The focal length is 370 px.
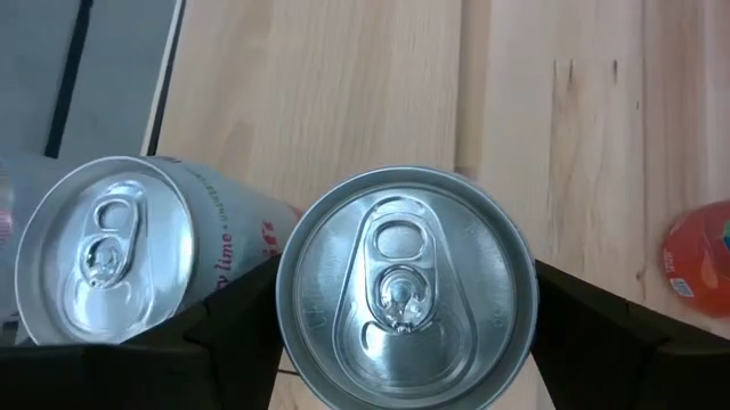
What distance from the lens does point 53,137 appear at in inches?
54.14

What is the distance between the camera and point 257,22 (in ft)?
0.819

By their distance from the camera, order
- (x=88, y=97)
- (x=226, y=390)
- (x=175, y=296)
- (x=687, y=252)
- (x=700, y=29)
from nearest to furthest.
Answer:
1. (x=226, y=390)
2. (x=175, y=296)
3. (x=687, y=252)
4. (x=700, y=29)
5. (x=88, y=97)

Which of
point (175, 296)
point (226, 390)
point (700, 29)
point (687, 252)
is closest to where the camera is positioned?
point (226, 390)

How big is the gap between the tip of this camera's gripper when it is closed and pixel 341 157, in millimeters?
120

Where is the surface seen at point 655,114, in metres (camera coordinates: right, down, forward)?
(0.176, -0.059, 0.225)

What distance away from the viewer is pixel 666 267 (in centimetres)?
20.4

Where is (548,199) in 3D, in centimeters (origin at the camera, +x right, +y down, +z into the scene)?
(11.2, -0.6, 22.9)

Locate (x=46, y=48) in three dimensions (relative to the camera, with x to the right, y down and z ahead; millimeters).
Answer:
(-1266, -634, 1436)

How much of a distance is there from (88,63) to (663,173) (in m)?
1.819

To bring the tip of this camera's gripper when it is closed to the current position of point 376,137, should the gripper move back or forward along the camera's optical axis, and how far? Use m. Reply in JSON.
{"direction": "forward", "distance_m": 0.104}

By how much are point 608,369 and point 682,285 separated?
0.175m

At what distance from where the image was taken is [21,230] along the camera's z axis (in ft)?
0.398

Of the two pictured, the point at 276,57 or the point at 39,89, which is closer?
the point at 276,57

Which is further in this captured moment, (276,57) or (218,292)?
(276,57)

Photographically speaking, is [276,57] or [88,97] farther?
[88,97]

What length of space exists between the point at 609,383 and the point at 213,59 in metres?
0.273

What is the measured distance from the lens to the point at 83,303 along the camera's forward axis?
3.58 inches

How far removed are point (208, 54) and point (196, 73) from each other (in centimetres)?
1.6

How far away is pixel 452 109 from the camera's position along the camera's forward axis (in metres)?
0.208

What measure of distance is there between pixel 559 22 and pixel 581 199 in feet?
0.405

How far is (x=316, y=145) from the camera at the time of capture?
0.725 feet

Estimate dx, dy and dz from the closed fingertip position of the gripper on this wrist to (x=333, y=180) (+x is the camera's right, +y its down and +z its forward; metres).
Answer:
(-0.030, -0.036, 0.104)

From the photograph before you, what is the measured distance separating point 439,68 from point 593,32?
11.6cm

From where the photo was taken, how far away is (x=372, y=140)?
21.4 centimetres

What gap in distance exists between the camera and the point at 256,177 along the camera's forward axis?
0.225m

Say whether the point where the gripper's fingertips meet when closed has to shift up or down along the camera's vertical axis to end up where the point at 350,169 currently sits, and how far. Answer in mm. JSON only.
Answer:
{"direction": "up", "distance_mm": 42}
